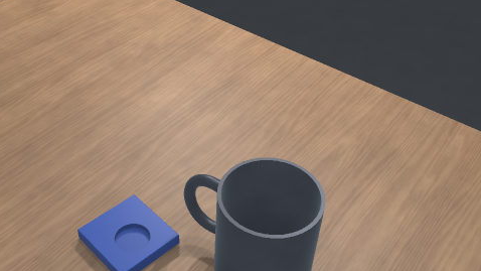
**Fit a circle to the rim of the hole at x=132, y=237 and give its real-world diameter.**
Roughly 0.030 m

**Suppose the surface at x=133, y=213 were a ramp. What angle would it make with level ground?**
Roughly 0 deg

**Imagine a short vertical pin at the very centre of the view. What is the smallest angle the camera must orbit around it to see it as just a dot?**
Roughly 48 deg

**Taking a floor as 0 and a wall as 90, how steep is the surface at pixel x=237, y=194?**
Roughly 90 deg

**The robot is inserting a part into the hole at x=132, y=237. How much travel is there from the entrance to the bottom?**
Roughly 0.005 m

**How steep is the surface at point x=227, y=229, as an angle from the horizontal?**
Roughly 90 deg

